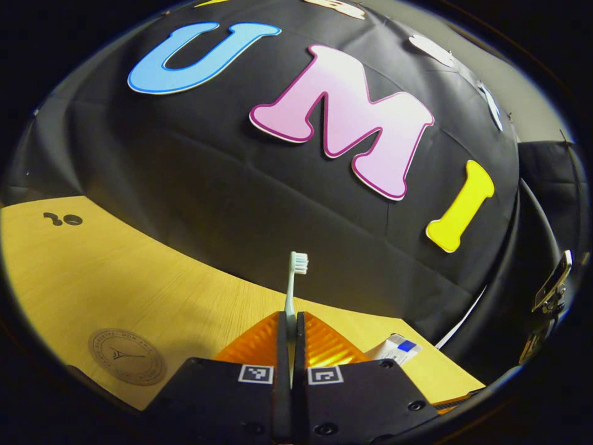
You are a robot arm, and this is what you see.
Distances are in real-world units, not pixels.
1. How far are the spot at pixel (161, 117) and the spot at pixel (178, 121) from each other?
4.8 centimeters.
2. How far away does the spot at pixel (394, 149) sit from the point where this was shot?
35.4 centimeters.
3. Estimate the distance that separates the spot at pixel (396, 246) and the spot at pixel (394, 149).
25.0 centimeters.
